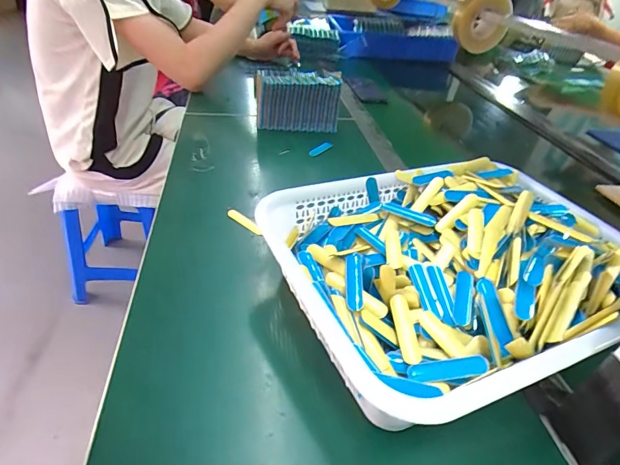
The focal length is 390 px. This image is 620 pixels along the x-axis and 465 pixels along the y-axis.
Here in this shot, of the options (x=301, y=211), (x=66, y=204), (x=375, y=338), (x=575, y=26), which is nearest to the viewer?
(x=375, y=338)

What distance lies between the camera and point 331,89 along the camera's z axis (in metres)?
0.731

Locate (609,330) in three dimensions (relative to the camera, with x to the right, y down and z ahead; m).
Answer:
(0.229, 0.075, 0.298)

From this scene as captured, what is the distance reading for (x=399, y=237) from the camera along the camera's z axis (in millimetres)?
415

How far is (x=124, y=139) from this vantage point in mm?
975

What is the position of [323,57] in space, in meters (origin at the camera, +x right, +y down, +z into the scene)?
(0.042, -0.540, 1.199)

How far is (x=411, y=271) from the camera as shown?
1.220 ft

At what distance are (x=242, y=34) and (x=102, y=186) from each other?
21.78 inches

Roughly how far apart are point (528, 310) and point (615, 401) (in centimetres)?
7.9

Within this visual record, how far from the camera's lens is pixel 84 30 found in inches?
29.80

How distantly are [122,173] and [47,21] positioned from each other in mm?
355

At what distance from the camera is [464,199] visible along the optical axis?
43.0 cm

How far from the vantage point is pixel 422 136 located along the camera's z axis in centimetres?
137.3

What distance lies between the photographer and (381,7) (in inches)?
74.69

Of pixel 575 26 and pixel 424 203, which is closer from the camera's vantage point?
pixel 424 203

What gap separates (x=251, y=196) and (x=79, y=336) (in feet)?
2.961

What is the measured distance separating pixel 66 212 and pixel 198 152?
0.632m

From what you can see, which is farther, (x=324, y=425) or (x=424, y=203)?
(x=424, y=203)

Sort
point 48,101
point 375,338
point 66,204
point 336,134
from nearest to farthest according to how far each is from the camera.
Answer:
point 375,338, point 336,134, point 48,101, point 66,204

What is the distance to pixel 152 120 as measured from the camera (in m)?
1.069

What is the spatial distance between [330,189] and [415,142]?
1.060 metres

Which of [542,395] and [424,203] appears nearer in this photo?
[542,395]

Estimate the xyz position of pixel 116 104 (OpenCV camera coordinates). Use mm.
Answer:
(-425, -281, 857)
